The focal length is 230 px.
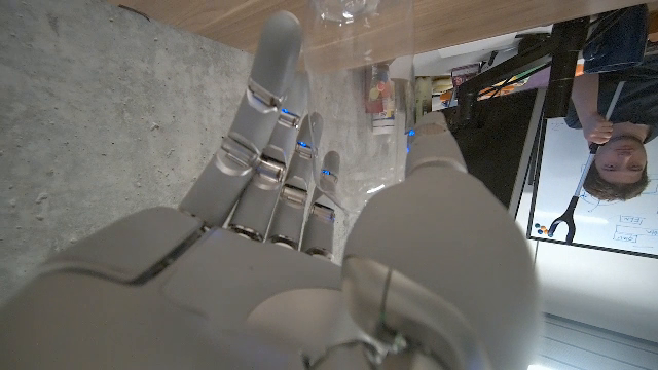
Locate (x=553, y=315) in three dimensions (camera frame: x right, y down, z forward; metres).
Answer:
(1.829, 0.920, 1.820)

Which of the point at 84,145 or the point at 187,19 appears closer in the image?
the point at 84,145

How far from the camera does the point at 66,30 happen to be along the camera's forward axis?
0.26 meters

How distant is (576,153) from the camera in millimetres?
1420

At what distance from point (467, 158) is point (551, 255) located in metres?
1.68

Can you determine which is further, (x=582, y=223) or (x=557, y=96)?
(x=582, y=223)

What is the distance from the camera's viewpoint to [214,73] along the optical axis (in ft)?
1.33

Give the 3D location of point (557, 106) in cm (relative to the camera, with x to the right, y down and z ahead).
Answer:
(44.1, -14.7, 43.1)

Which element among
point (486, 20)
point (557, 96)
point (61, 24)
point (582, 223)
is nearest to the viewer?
point (61, 24)

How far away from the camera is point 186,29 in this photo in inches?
13.76

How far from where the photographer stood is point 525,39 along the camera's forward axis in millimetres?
578

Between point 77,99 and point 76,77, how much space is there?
2.3cm

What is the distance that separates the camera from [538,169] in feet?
5.04

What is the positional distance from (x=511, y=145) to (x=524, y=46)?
9.17 inches

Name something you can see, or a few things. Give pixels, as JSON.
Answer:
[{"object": "bottle", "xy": [344, 13]}]

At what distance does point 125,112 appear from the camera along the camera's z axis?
12.02 inches

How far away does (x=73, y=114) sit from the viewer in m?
0.27

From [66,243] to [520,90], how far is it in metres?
0.98
